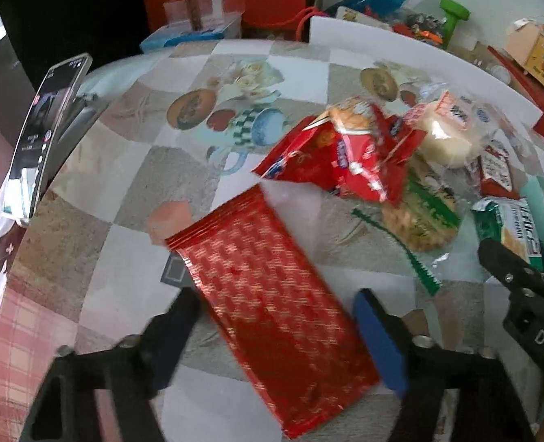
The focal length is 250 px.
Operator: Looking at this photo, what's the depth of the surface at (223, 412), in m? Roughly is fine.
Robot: Depth: 0.09m.
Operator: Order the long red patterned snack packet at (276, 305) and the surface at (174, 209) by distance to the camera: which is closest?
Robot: The long red patterned snack packet at (276, 305), I think.
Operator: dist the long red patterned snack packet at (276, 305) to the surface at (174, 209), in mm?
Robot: roughly 81mm
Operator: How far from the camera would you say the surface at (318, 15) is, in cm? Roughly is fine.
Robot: Roughly 23cm from the viewpoint.
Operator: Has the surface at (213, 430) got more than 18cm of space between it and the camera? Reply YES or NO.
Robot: NO
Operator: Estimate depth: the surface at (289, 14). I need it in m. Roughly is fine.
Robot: It's 0.30m away.
